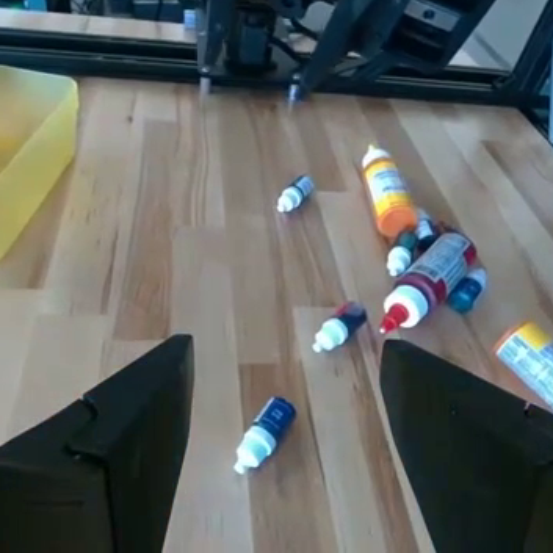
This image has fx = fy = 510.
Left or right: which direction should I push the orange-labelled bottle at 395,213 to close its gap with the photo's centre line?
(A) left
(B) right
(A) left
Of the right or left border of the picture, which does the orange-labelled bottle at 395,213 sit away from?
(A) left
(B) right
(A) left
